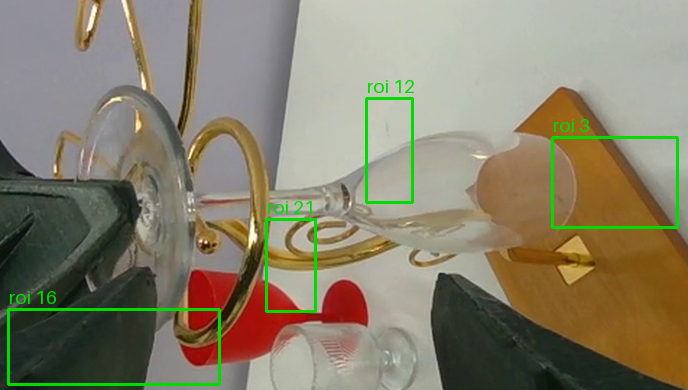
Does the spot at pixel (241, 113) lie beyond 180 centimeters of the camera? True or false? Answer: false
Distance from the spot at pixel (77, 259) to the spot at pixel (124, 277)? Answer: 6.2 centimeters
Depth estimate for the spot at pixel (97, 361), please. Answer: 10.0 centimeters
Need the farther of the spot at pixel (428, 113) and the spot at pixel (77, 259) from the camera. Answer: the spot at pixel (428, 113)
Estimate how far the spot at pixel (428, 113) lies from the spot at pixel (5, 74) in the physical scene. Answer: 40.9 centimeters
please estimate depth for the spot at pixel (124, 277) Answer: 12.9 centimeters
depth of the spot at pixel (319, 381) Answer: 49.5 centimeters
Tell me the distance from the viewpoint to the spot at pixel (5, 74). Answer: 59.0 centimeters
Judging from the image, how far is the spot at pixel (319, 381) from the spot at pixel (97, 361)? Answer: 41.3 centimeters
